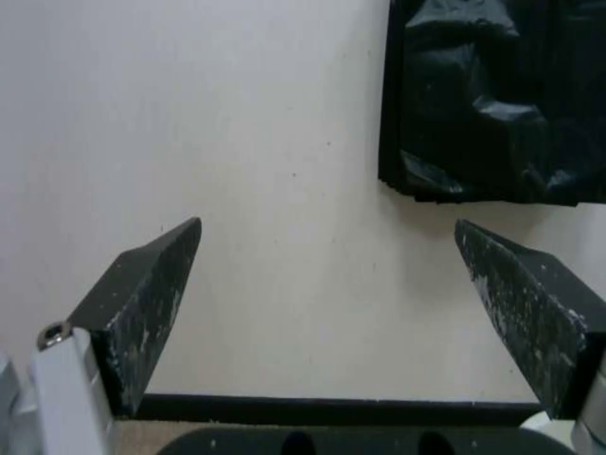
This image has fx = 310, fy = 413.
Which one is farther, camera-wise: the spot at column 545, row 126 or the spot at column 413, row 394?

The spot at column 413, row 394.

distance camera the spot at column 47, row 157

624 millimetres.

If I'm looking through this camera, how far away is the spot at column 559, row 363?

74 millimetres.

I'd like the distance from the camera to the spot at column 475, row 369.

661 millimetres.

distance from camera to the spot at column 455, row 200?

553 millimetres.

